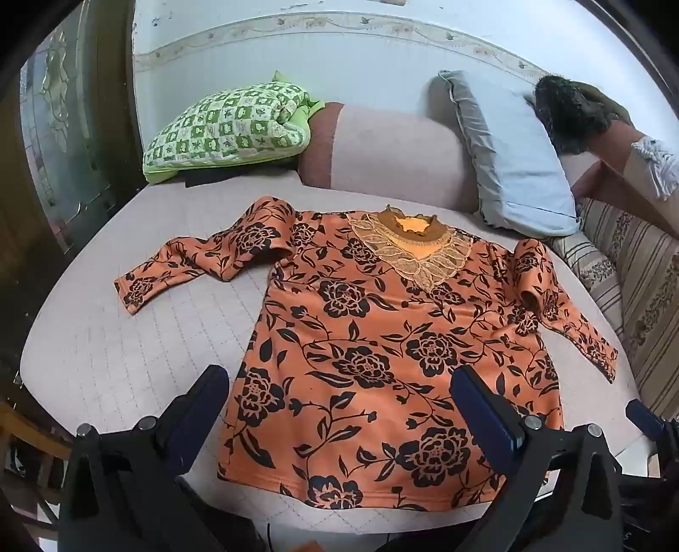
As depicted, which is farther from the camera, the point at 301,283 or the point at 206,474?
the point at 301,283

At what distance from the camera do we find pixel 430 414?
257 mm

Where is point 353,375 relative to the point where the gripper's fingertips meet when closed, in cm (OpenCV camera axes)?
(1.8, 6.2, 15.5)

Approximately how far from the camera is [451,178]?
25.64 inches

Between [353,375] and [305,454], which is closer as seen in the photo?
[305,454]

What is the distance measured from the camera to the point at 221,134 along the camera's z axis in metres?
0.524

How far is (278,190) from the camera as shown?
2.060ft

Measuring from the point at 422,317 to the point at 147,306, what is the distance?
1.408 ft

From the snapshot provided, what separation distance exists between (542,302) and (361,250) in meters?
0.363

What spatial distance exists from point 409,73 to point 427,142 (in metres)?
0.351

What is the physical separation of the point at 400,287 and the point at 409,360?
14.1cm

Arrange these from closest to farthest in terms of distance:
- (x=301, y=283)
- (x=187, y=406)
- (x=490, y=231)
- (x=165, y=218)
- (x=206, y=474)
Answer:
(x=187, y=406), (x=206, y=474), (x=301, y=283), (x=165, y=218), (x=490, y=231)

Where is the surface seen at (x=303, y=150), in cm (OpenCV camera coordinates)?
(-8.9, -36.4, 61.2)

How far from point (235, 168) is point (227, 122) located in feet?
0.560

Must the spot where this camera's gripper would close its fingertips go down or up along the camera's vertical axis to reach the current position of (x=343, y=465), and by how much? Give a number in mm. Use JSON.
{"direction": "down", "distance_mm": 138}

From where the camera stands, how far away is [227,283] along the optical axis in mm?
386

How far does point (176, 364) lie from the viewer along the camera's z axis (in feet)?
0.913

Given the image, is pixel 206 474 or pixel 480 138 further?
pixel 480 138

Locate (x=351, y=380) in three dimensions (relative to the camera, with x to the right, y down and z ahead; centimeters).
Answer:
(1.5, 10.1, 27.9)

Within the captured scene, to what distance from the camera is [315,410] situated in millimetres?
252

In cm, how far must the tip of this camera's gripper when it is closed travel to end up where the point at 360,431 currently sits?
15.8

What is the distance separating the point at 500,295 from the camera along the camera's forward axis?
437 millimetres

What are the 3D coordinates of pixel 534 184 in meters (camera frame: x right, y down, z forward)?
(0.549, -0.294, 0.534)

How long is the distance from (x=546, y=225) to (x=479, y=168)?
0.253 m

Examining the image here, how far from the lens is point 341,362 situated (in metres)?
0.298

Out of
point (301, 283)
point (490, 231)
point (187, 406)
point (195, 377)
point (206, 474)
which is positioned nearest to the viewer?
point (187, 406)

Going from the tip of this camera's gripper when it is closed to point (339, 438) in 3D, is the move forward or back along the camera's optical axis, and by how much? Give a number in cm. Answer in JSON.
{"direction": "forward", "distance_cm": 10.3}
